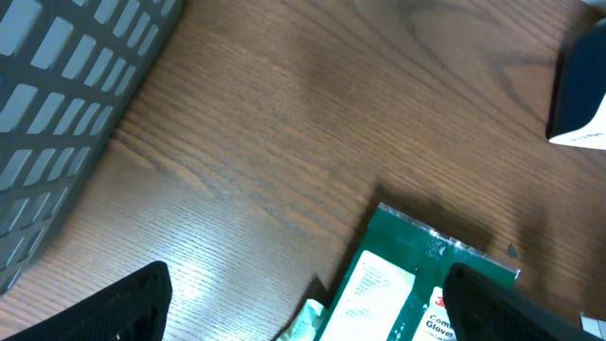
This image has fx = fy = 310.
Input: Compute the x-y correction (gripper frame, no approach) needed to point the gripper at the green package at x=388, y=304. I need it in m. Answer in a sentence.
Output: Move the gripper 0.076 meters to the right and 0.159 meters down.
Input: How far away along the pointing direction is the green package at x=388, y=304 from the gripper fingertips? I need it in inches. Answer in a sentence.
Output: Moving straight along its axis, the tool tip reaches the level of the green package at x=388, y=304 after 4.9 inches.
